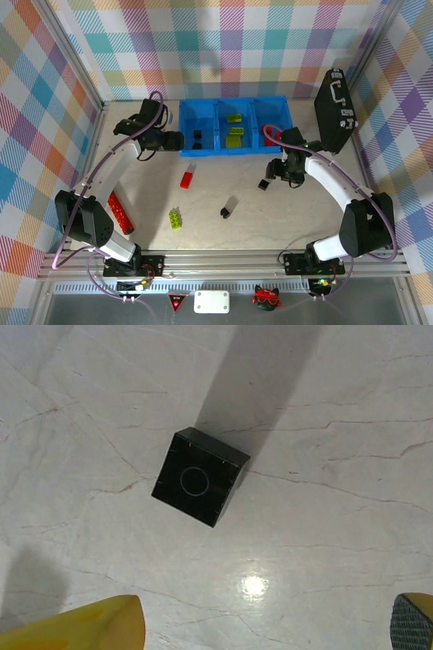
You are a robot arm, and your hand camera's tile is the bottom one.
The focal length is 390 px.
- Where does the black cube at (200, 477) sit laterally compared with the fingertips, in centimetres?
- left: 2.8 cm
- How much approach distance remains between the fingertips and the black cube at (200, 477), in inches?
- about 3.2 in
